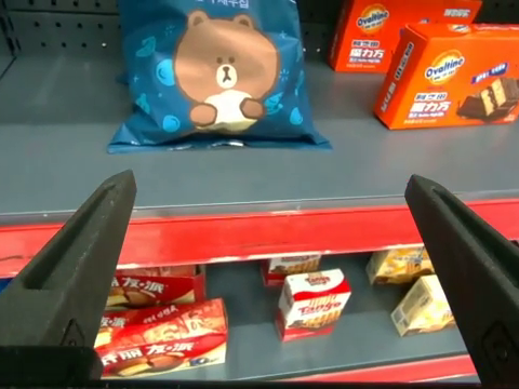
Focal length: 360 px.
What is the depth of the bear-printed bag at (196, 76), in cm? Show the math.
Physical span ≈ 16.3 cm
Edge pixels: (125, 76), (305, 76)
Span in pixels = 305 - 125 = 180 px
Depth = focal length × physical span / span in pixels = 360 × 16.3 / 180 = 32.6 cm
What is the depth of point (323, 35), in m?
0.524
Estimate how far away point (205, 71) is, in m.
0.300
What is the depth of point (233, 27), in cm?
29.0
